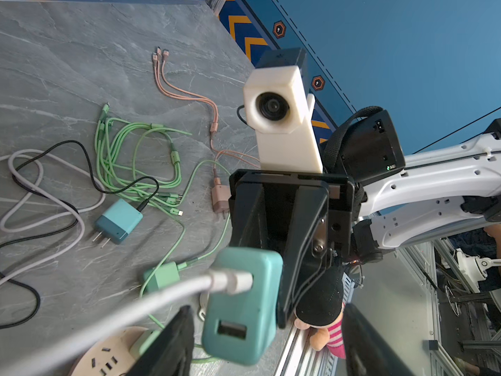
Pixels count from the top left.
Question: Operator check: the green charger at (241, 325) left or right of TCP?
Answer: left

